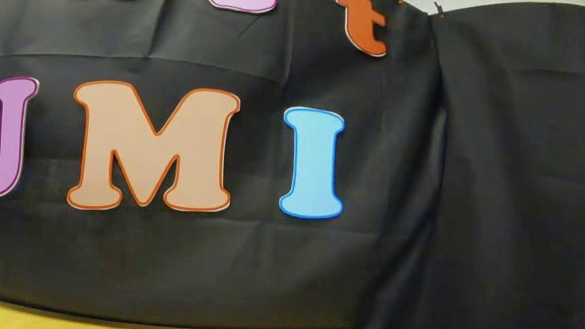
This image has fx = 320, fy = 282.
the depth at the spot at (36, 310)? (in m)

0.468 metres or so.

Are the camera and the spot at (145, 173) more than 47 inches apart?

Nope.

